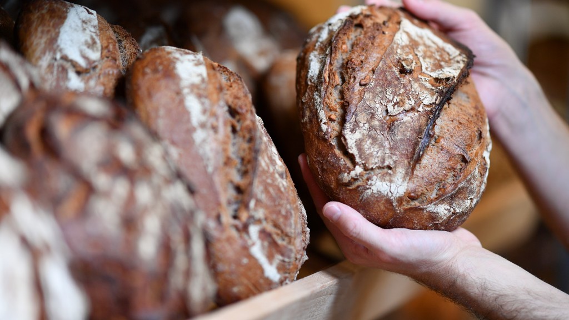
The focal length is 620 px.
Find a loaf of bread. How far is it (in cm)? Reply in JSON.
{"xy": [224, 167], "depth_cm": 53.3}
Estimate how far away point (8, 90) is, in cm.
49.5
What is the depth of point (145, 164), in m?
0.476
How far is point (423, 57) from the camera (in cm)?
67.5
